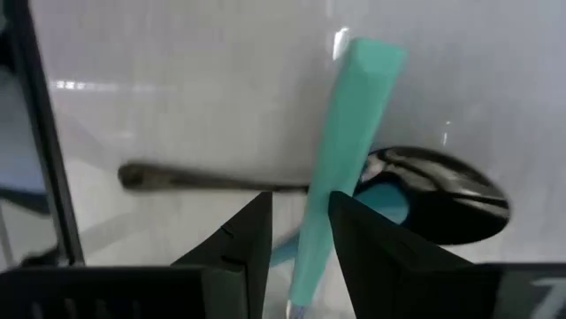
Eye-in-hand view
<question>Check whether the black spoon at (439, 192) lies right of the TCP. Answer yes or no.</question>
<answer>yes</answer>
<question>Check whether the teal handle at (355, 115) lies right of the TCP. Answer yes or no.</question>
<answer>yes</answer>
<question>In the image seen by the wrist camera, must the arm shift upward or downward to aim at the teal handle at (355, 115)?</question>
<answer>up</answer>
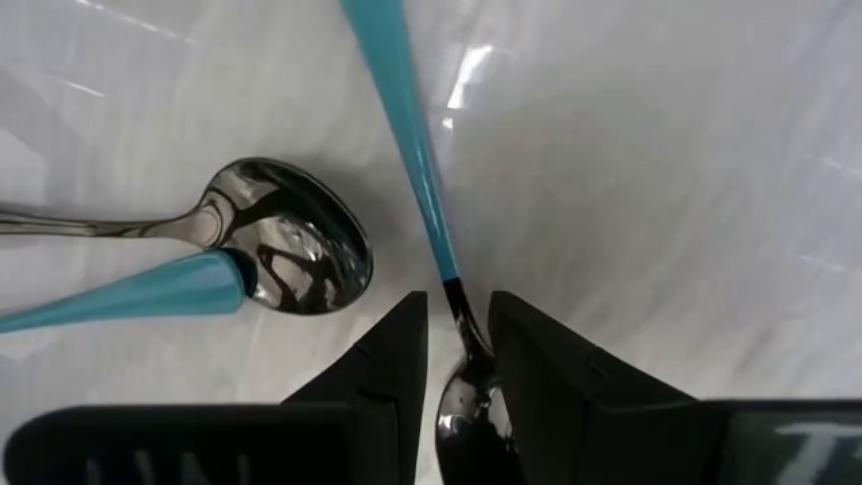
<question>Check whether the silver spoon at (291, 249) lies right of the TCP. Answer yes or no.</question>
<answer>no</answer>
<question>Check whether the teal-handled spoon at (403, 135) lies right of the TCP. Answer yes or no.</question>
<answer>no</answer>
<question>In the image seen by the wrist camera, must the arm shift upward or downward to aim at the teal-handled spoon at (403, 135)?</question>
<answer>up</answer>
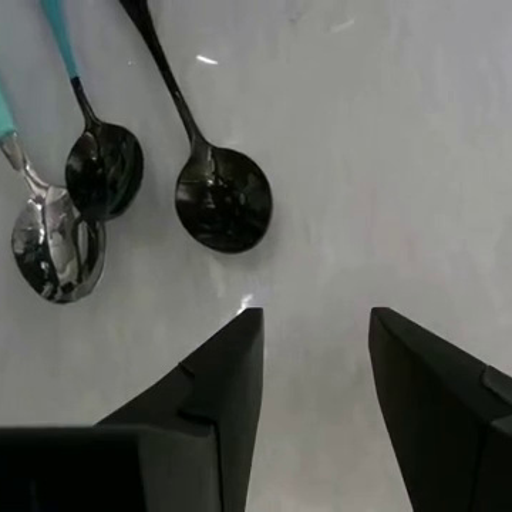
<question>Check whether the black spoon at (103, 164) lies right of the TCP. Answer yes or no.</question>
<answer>no</answer>
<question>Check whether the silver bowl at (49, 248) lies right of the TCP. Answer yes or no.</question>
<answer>no</answer>
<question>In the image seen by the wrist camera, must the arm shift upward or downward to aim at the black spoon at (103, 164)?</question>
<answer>up</answer>
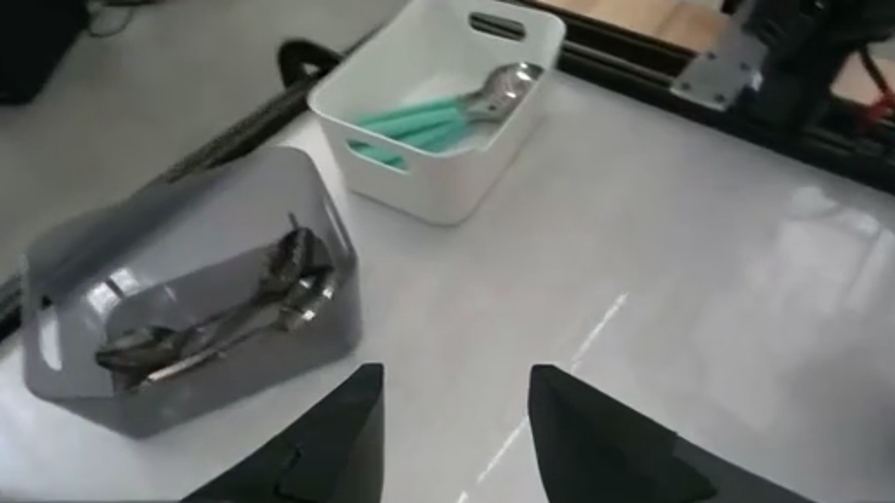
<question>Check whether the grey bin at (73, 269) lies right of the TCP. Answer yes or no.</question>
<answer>no</answer>
